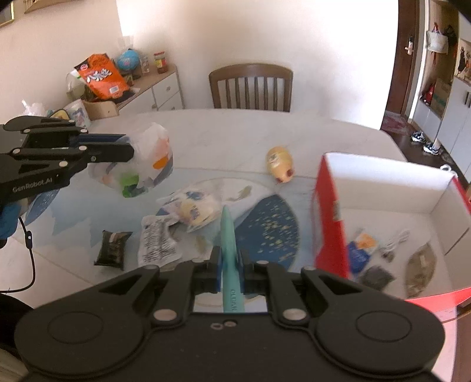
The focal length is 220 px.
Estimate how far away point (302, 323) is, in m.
0.05
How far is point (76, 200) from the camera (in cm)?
43.2
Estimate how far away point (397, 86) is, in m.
1.97
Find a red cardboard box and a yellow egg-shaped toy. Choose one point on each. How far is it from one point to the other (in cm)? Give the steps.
Red cardboard box: at (381, 197), depth ~ 31.5 cm
Yellow egg-shaped toy: at (278, 157), depth ~ 38.9 cm
Offset in the image plane ~ 18.8 cm
Depth offset = 38.9 - 31.5 = 7.4 cm
Total distance = sqrt(offset in the image plane**2 + depth offset**2) = sqrt(18.8**2 + 7.4**2) = 20.2 cm
